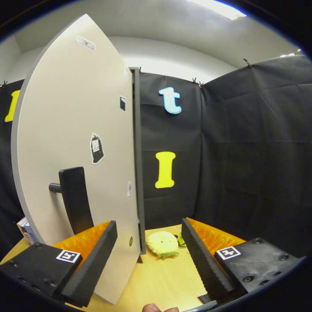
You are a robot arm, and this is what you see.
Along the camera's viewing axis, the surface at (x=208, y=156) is 1.110 meters out.
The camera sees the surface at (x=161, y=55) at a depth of 1.028 meters.
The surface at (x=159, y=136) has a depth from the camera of 1.012 meters.
